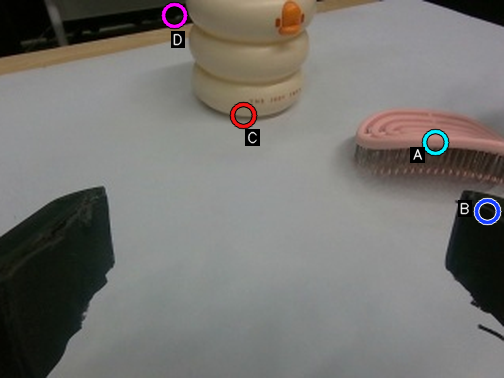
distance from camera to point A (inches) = 9
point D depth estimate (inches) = 75
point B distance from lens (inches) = 3
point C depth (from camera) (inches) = 12
